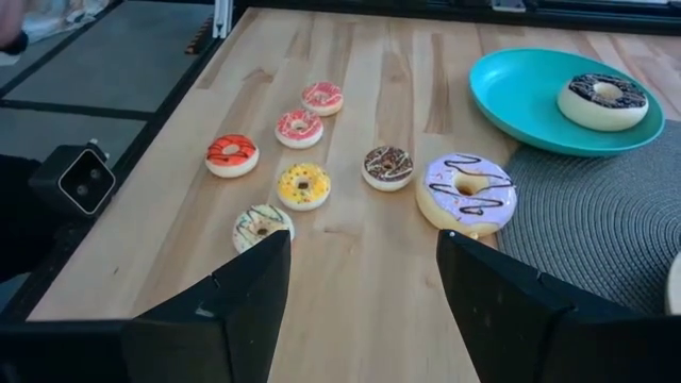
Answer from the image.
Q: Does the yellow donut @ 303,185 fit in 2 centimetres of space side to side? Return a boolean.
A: False
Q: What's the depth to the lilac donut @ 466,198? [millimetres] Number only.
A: 283
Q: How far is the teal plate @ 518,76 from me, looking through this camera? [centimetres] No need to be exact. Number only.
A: 44
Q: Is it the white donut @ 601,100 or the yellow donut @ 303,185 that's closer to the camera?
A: yellow donut
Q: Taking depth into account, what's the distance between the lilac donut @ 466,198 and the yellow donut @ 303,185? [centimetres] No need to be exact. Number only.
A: 14
